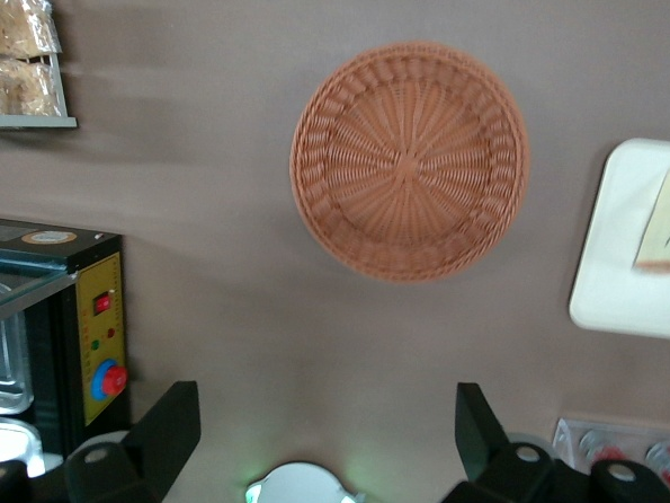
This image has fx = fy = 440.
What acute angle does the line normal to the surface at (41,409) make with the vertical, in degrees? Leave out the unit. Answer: 4
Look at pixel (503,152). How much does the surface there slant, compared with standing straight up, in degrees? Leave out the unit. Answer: 32
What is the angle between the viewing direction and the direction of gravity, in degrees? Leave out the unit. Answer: 18
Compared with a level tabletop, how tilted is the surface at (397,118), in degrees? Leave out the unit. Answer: 2
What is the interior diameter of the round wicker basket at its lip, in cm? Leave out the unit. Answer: 27
